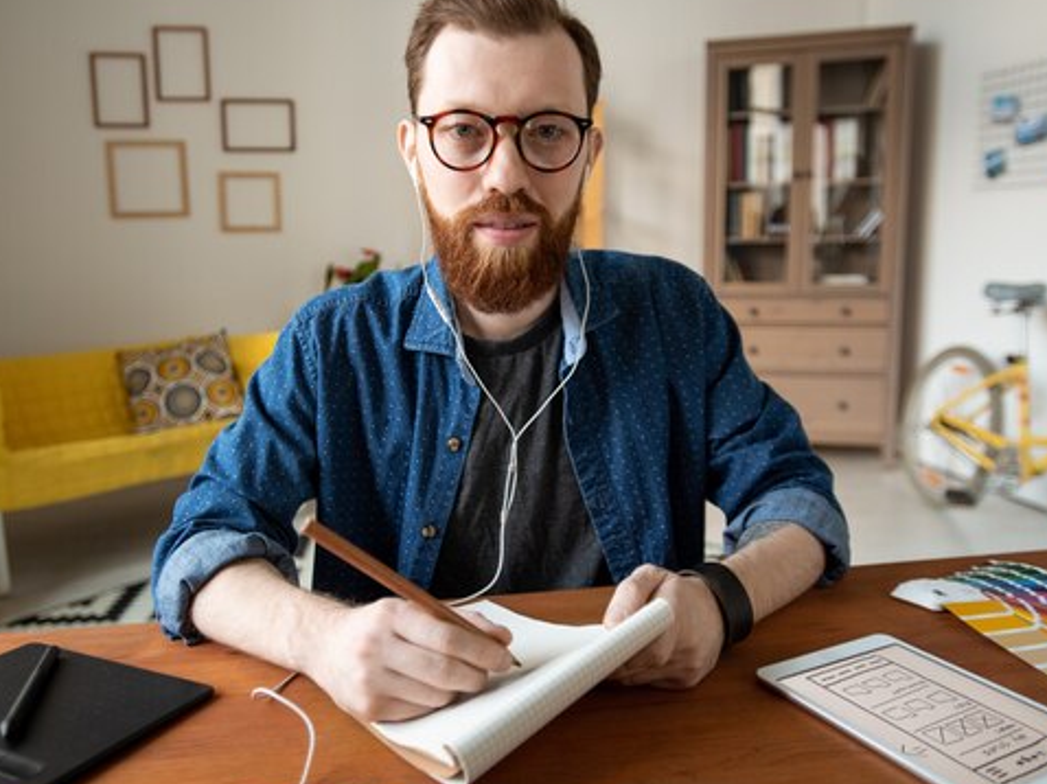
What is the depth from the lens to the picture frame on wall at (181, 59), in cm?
434.8
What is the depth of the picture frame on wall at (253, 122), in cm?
448.4
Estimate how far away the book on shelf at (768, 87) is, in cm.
435.9
